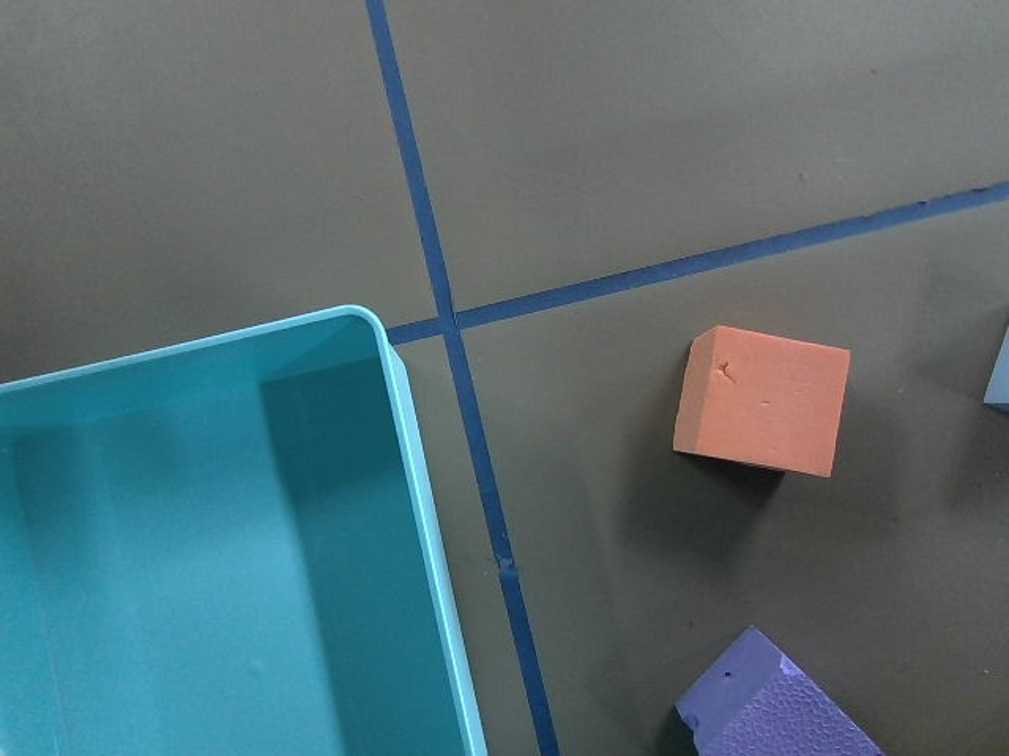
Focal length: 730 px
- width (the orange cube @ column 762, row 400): 7.3 centimeters
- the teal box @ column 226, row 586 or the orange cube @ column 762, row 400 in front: the orange cube
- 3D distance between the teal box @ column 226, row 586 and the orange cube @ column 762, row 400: 29.1 centimeters
